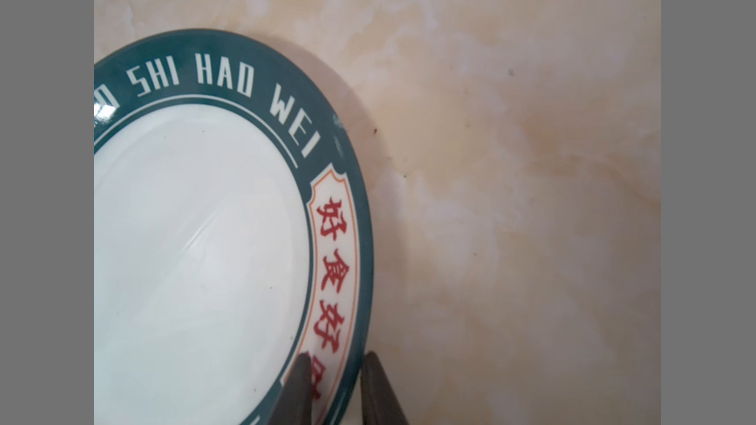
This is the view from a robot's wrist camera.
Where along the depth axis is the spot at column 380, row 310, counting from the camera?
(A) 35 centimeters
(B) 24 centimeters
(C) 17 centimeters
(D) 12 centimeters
(D)
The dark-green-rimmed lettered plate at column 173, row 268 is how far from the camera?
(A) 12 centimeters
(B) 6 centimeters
(A)
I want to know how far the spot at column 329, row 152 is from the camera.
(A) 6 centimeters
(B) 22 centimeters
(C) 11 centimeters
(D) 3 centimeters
(C)
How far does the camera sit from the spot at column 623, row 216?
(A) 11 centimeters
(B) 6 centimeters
(A)
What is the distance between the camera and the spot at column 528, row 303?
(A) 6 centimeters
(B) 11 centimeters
(B)
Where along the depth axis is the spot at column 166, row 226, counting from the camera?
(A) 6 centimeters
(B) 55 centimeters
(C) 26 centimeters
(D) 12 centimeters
(D)
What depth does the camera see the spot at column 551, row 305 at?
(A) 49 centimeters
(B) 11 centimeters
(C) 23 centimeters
(B)
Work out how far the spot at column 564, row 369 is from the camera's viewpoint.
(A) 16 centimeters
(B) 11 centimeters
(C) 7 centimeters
(B)
